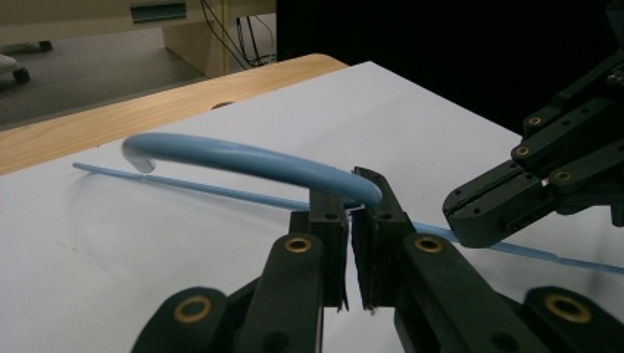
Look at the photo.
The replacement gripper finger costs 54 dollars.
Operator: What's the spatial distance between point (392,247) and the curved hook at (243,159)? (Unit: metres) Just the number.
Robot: 0.043
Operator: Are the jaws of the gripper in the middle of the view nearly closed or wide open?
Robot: Nearly closed
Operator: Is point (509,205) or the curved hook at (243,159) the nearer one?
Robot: curved hook at (243,159)
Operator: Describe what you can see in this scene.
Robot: Black robot grippers reach over a white surface on a wooden table, with blue items in view. Another part of the room, with some cables and a grey floor, is visible in the background.
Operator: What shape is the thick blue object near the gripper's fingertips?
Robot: Curved, with a bent end
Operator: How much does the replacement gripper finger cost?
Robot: 54 dollars
